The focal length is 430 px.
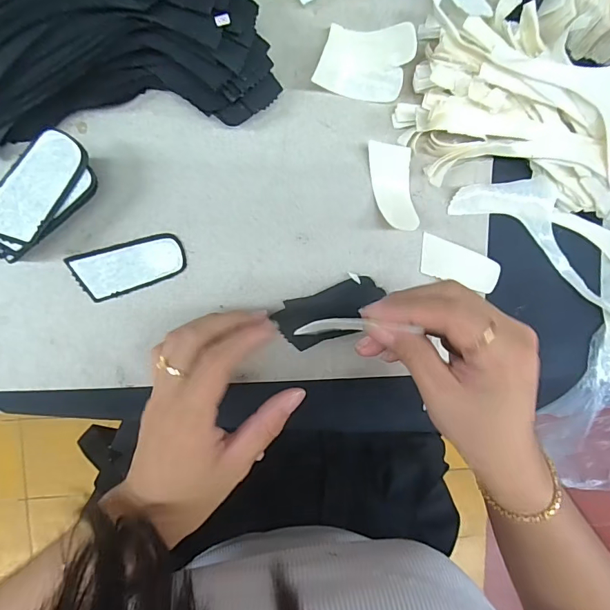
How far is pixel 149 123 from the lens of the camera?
0.924 ft

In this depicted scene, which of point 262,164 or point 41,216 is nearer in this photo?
point 41,216

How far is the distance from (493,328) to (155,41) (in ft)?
0.802

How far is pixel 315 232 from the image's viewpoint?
11.95 inches

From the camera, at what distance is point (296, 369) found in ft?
1.014

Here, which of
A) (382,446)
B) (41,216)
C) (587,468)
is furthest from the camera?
(587,468)

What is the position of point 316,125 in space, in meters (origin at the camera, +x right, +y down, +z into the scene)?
(0.008, -0.124, 0.296)

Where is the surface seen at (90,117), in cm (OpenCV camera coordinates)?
(-13.9, -12.1, 27.7)

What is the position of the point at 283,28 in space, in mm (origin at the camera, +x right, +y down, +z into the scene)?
(-14, -183, 284)

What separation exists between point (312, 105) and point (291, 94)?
0.016 meters

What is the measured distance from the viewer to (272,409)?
0.796 ft

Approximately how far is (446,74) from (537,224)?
132 millimetres

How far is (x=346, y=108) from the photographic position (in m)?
0.296

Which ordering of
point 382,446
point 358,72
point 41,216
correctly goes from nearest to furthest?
point 41,216
point 358,72
point 382,446

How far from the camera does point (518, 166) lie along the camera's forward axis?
31.1 cm

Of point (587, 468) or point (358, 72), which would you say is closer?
point (358, 72)

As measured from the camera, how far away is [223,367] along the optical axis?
9.05 inches

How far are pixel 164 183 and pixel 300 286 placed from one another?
116 mm

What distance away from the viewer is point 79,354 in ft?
0.955

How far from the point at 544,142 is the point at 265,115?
192mm

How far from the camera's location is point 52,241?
0.283m

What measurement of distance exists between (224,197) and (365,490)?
0.278 metres
